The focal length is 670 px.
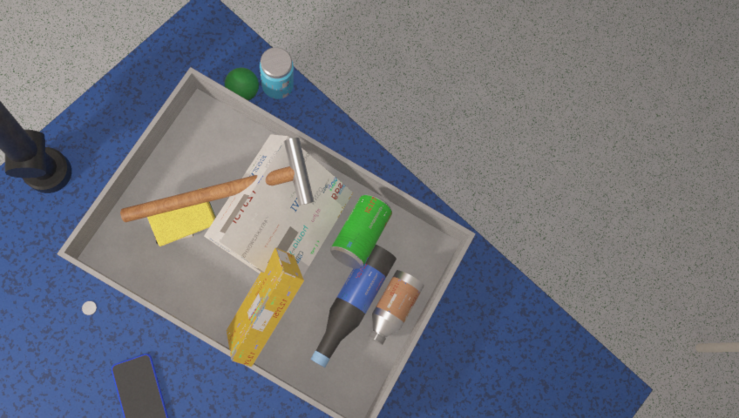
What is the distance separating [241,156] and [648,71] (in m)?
1.720

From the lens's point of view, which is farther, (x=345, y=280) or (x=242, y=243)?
(x=345, y=280)

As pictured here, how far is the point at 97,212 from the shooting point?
1157mm

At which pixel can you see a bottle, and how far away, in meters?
(354, 302), 1.168 meters

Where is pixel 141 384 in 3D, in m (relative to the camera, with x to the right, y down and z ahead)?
(-0.393, 0.303, 1.151)

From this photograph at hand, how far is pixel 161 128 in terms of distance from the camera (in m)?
1.225

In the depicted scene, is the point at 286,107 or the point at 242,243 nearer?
the point at 242,243

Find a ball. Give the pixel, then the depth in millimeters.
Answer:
[242, 83], 1233 millimeters

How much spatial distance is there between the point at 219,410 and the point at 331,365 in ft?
0.687

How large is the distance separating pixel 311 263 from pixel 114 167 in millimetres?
405

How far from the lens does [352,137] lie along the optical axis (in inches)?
51.19

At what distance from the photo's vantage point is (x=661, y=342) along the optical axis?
217.6 cm

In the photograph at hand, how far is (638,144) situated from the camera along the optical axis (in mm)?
2321

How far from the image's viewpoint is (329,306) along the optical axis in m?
1.221

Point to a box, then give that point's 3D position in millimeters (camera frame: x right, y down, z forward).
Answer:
[263, 307], at (-170, 159, 1074)

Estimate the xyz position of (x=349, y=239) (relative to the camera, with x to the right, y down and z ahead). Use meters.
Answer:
(-0.034, 0.052, 1.148)

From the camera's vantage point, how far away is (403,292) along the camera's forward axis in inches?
46.59

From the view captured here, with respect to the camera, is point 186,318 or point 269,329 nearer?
point 269,329

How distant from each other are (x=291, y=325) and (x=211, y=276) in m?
0.170

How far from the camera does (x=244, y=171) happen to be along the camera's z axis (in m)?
1.258
